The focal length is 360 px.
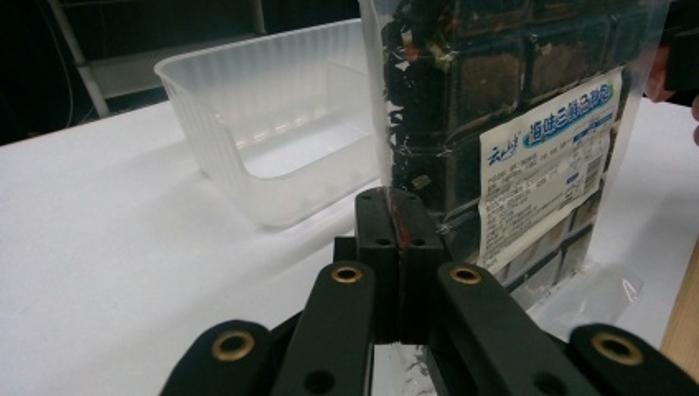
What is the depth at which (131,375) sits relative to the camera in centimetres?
18.1

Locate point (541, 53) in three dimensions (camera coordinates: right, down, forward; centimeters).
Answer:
(6.6, -5.0, 12.3)

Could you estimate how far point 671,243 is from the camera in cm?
25.9

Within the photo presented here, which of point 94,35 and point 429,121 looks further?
point 94,35

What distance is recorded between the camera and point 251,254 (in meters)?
0.244

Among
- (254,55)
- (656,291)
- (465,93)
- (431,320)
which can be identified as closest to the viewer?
(431,320)

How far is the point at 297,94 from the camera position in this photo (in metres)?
0.370

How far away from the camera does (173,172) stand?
317 mm

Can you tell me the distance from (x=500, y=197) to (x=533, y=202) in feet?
0.099

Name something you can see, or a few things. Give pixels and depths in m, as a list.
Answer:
- tub [272,124]: 0.363 m
- bag [513,108]: 0.127 m

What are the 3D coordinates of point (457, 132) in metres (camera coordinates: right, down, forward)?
(0.035, -0.022, 0.118)

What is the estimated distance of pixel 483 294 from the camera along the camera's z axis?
6.5 centimetres

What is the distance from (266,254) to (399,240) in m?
0.178

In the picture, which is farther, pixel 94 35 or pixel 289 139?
pixel 94 35

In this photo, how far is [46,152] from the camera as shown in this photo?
341 mm

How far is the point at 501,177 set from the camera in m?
0.140

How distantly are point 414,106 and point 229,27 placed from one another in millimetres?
1870

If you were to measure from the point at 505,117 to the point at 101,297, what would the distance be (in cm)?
24.2
